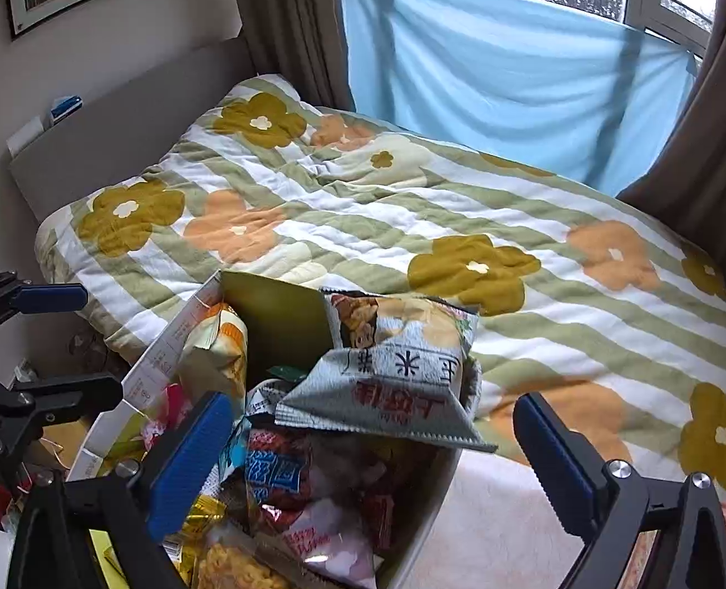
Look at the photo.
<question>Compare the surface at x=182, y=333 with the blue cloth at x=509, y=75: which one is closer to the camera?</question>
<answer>the surface at x=182, y=333</answer>
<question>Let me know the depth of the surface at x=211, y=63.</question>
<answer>98.4 centimeters</answer>
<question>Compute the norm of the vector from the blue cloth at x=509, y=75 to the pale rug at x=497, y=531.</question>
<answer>127.7 centimeters</answer>
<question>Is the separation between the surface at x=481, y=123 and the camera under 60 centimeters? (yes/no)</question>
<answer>no</answer>
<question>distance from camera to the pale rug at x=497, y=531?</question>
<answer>24.0 centimeters</answer>
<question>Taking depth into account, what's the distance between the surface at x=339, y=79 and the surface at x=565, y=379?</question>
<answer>128.0 centimeters</answer>
